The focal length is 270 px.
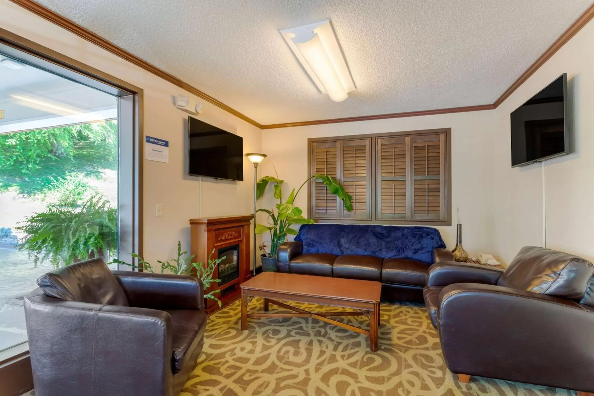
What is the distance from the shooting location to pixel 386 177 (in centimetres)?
403

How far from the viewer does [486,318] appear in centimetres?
161

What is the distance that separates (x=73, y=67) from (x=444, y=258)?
3752mm

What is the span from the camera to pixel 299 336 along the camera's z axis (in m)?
2.39

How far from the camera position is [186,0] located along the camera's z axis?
175cm

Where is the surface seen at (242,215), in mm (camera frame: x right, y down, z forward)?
(-803, 250, 3988)

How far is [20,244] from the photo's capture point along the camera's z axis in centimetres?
183

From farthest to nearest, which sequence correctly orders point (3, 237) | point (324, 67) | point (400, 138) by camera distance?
1. point (400, 138)
2. point (324, 67)
3. point (3, 237)

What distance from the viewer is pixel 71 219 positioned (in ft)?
6.90

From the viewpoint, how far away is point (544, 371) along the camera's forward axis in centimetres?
156

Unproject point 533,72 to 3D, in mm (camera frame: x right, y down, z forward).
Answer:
(2256, -1200, 2605)

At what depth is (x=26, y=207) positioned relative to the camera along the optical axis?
186 cm

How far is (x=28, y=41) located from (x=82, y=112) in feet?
2.02

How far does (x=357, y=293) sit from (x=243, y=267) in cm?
177

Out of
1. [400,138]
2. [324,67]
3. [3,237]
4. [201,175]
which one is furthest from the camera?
[400,138]

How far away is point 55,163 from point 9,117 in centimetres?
37

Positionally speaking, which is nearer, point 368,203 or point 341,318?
point 341,318

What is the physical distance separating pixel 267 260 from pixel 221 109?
220 cm

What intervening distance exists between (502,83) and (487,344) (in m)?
2.73

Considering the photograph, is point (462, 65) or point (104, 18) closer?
point (104, 18)

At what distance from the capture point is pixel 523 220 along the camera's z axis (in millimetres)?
2834

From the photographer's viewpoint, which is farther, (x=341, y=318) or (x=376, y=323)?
(x=341, y=318)

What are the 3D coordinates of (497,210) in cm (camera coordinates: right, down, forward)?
(259, 16, 353)
